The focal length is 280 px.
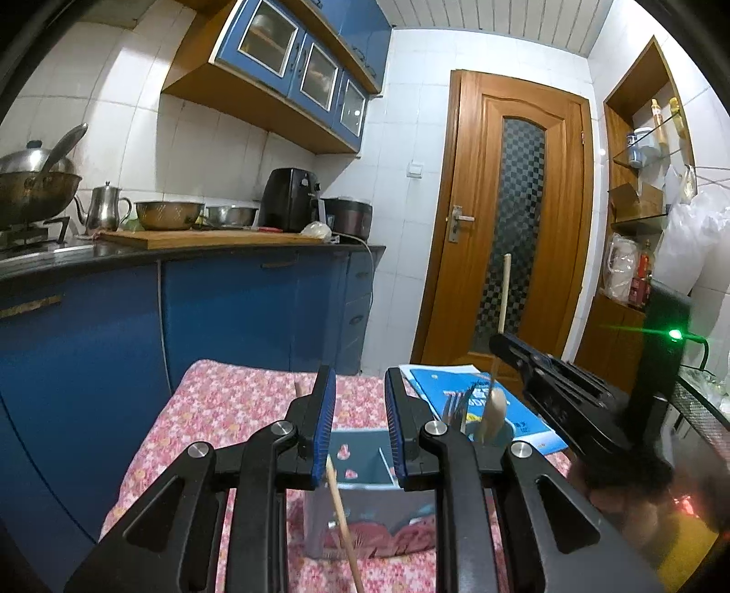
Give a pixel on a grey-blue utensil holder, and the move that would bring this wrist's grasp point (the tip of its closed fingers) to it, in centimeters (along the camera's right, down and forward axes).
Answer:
[360, 461], offset (-0.3, 9.7, 8.0)

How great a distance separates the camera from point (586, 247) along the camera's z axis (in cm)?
112.6

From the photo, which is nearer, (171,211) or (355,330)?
(171,211)

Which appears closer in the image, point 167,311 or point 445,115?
point 167,311

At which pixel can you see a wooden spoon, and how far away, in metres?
[492, 413], 0.228 metres

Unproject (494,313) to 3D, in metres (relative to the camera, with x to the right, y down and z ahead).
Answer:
(0.672, 0.044, 1.342)

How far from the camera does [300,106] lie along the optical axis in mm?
889

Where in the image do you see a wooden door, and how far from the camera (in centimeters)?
(515, 219), 122.0 centimeters

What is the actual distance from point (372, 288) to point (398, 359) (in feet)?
1.480

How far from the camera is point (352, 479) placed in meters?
0.212

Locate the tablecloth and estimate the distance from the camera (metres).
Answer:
(219, 410), 0.331 metres

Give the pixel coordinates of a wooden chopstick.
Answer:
[345, 529]

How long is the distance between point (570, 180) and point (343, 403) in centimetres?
153.4

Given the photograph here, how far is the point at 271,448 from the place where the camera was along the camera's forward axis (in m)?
0.072

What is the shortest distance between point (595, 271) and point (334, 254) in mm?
1319

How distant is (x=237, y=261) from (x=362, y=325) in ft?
3.355

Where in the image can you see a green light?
[675,335]

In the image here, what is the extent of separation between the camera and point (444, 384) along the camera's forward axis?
1.622 ft

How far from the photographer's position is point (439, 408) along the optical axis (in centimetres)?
40.8

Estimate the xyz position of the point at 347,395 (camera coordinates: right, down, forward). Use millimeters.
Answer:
(-26, 146, 435)

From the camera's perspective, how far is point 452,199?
4.124ft

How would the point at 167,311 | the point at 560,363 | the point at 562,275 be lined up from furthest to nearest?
the point at 562,275 > the point at 167,311 > the point at 560,363

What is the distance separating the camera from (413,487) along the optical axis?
0.065m
